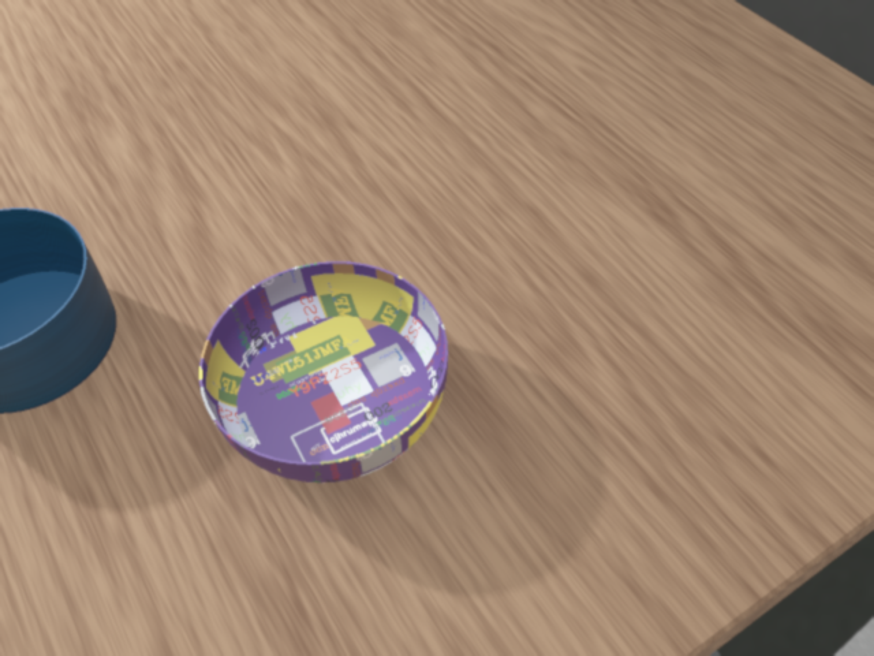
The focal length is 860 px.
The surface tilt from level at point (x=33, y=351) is 90°.
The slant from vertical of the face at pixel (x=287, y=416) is 90°.
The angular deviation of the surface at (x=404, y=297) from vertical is 7°.
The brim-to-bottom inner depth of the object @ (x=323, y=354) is 1.2 inches.
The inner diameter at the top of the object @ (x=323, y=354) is 4.3 inches.
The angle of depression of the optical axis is 52°.
